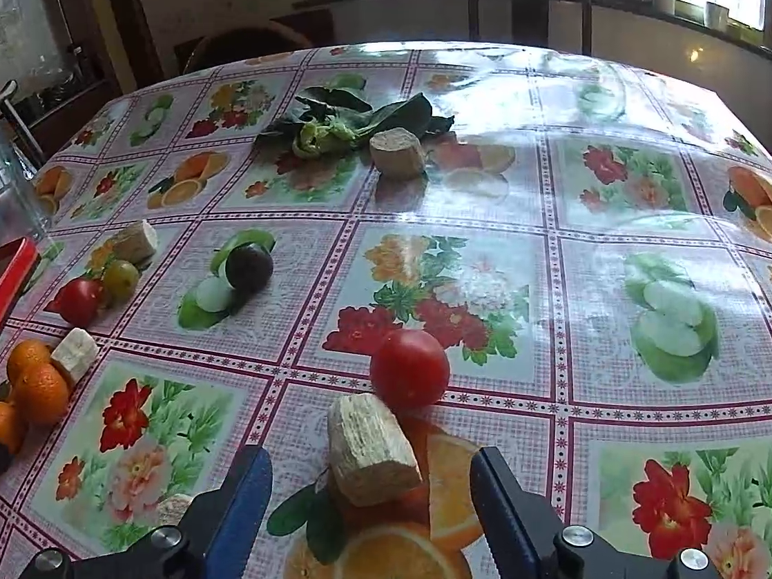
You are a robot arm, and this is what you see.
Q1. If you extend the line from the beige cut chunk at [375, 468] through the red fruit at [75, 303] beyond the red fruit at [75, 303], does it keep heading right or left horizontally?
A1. left

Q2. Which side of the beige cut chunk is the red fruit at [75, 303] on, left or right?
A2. left

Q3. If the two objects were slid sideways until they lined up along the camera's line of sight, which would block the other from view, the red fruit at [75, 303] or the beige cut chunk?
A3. the beige cut chunk

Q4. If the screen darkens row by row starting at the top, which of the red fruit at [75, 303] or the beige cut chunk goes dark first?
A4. the red fruit

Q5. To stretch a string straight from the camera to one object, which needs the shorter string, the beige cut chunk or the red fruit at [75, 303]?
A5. the beige cut chunk

